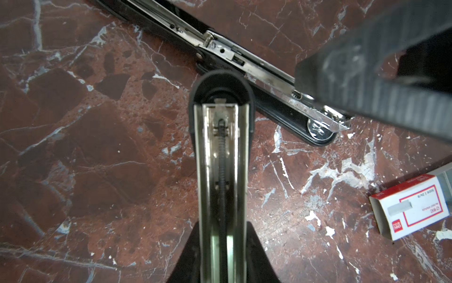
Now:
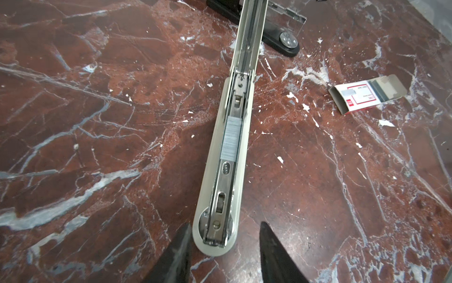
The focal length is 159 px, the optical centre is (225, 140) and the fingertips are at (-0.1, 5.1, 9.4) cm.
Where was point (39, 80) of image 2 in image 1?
[19, 255]
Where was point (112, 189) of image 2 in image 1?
out of view
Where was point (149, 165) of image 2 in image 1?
out of view
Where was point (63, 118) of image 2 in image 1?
out of view
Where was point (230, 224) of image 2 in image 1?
out of view
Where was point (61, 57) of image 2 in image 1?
[31, 220]
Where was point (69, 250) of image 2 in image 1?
out of view
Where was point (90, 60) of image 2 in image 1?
[62, 215]
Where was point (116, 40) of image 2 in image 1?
[84, 177]
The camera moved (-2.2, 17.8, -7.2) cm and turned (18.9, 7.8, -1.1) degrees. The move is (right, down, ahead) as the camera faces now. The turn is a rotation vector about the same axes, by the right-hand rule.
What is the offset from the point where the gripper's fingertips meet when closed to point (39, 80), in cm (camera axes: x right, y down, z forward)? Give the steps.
Same point in image 1: (19, 255)
Lens distortion: small
Without the rotation = (19, 255) rotated by (-18.9, -7.8, 1.1) degrees = (-197, 424)
Shift in y = 424 − 80 = 344 px
Pixels from centre = 424 − 140 = 284 px
Depth = (focal length × move down − pixels from centre × move ahead) ÷ shift = (159 × 17.8 − 284 × (-7.2)) ÷ 344 = (2830.2 − (-2044.8)) ÷ 344 = 4875 ÷ 344 = 14.2 cm
Right of the camera ≈ -16.7 cm
Down from the camera ≈ -5.1 cm
Offset = (right, down, depth) − fingertips = (-16.7, -5.1, 14.2) − (-0.1, 5.1, 9.4) = (-16.6, -10.2, 4.8) cm
Between the fingers? no
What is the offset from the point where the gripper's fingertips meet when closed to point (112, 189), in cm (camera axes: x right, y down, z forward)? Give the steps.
Same point in image 1: out of view, so can't triangulate
Depth by eye ≈ 13.1 cm
Right of the camera ≈ -9.3 cm
Down from the camera ≈ 3.7 cm
Offset = (right, down, depth) − fingertips = (-9.3, 3.7, 13.1) − (-0.1, 5.1, 9.4) = (-9.2, -1.4, 3.7) cm
Between the fingers? no
